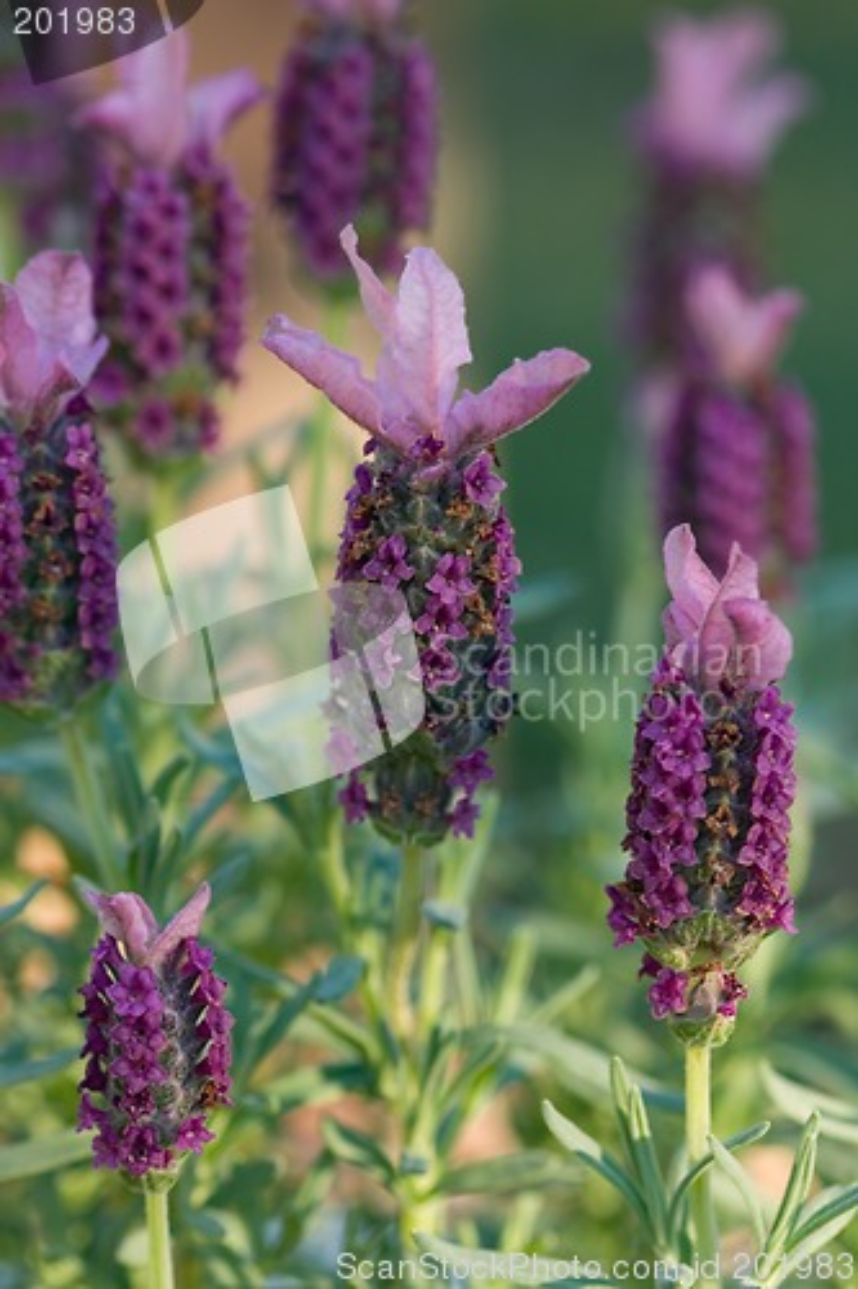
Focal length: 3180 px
> How wide is the flower head at (707, 797), for grasping purposes (centimetres)? A rough figure will do. Digits only.
1
> Actual length of the flower head at (707, 797), please. In centimetres, please. A rough figure will do. Digits only.
3
> How far is it from the flower head at (707, 797) over to the narrow green leaf at (648, 1166) (centimetres)? A rough figure will do. Digits only.
3
> The flower head at (707, 797) — depth (centimetres)? A rough figure will do. Digits only.
22
